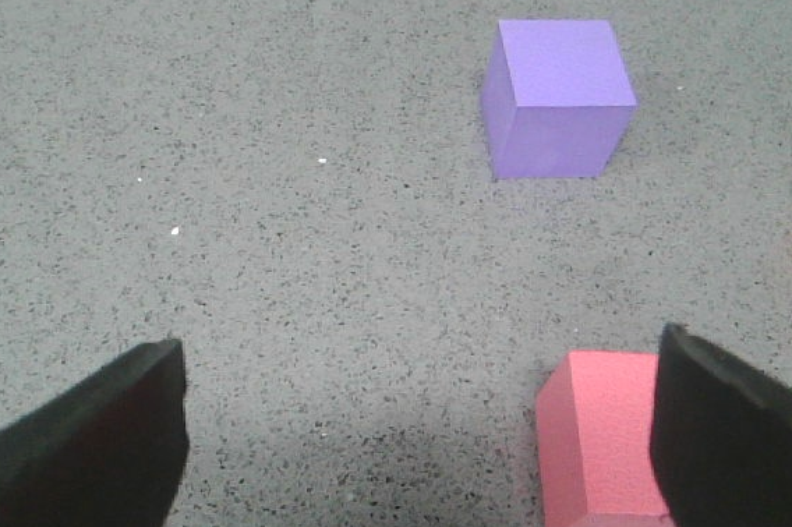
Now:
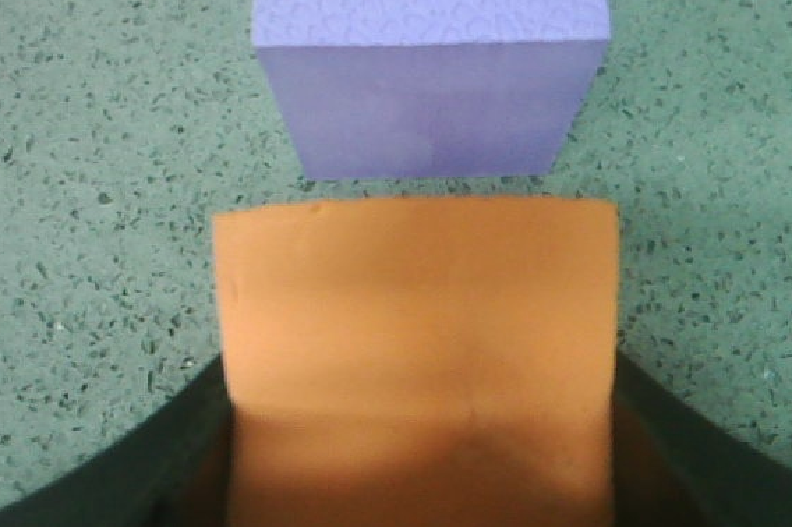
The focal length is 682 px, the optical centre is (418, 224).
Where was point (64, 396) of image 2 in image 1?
[408, 261]
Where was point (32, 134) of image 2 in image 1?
[368, 161]
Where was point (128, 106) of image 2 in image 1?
[409, 150]
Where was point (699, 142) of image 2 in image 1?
[660, 164]
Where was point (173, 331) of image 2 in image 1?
[449, 236]
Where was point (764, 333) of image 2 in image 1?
[698, 235]
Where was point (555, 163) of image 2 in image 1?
[602, 172]
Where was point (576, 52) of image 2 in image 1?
[624, 110]
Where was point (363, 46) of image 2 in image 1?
[554, 107]
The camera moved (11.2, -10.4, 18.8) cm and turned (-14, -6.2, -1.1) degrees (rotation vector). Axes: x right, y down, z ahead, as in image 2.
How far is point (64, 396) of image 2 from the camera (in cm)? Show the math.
Match in image 1: (408, 261)
Lens distortion: small
Corrected for the turn = (408, 261) rotated by (14, 6.2, 1.1) degrees = (484, 93)
Shift in x = 484 - 64 = 420 px
Pixels from centre = 484 - 418 = 66 px
Depth = (focal length * move right - pixels from centre * move ahead) / shift = (682 * 11.2 - 66 * 18.8) / 420 = (7638.4 - 1240.8) / 420 = 6397.6 / 420 = 15.2 cm
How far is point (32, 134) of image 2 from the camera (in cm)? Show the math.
Match in image 1: (368, 161)
Lens distortion: small
Corrected for the turn = (368, 161) rotated by (14, 6.2, 1.1) degrees = (445, -15)
Shift in x = 445 - 32 = 413 px
Pixels from centre = 445 - 418 = 27 px
Depth = (focal length * move right - pixels from centre * move ahead) / shift = (682 * 11.2 - 27 * 18.8) / 413 = (7638.4 - 507.6) / 413 = 7130.8 / 413 = 17.3 cm
